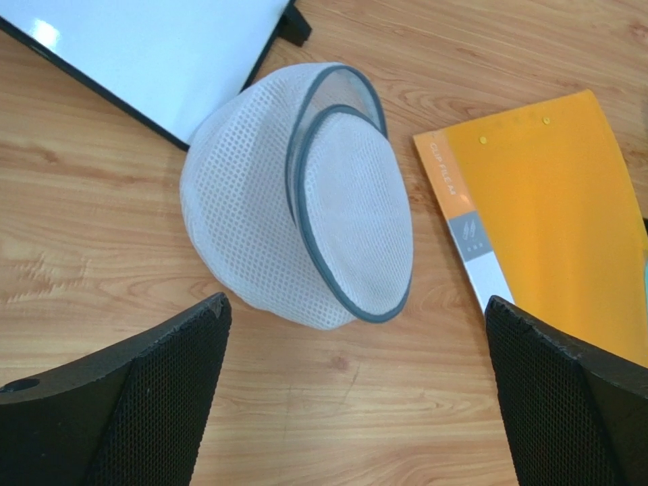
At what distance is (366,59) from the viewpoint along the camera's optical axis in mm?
423

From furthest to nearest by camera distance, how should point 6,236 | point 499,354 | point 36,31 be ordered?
point 6,236 → point 36,31 → point 499,354

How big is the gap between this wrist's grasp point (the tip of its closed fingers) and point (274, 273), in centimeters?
14.4

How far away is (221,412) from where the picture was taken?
338 mm

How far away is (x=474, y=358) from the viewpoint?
15.84 inches

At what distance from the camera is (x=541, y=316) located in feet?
1.336

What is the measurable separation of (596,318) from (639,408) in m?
0.432

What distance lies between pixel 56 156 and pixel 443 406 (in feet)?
1.227

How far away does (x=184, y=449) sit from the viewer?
0.113 metres

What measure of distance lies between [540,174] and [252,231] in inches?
12.50

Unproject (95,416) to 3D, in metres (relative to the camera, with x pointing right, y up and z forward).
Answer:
(-0.038, -0.029, 0.076)

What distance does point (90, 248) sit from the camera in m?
0.333

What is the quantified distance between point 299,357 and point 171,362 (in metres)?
0.263

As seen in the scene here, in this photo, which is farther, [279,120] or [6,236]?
[6,236]

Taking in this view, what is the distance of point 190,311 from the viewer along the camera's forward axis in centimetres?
13.0

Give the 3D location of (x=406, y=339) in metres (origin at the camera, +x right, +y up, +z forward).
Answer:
(0.075, -0.087, 0.387)

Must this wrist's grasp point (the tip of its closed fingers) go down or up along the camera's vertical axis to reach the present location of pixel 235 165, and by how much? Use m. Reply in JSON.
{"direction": "up", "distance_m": 0.069}

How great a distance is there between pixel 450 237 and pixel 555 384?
0.335 m

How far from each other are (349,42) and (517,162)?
0.205m

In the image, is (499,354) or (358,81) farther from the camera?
(358,81)

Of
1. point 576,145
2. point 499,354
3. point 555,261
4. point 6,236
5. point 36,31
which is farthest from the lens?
point 576,145

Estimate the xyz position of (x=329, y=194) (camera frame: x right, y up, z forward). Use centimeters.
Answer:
(0.4, 3.1, 28.4)

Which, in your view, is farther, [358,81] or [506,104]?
[506,104]

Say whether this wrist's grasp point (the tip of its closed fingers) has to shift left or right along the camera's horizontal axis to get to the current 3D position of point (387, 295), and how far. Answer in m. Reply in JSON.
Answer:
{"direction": "right", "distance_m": 0.036}

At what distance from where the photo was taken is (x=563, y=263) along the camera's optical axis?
0.426 metres

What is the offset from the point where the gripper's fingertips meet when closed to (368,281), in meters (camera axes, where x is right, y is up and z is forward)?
(0.021, -0.007, 0.158)

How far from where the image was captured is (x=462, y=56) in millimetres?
456
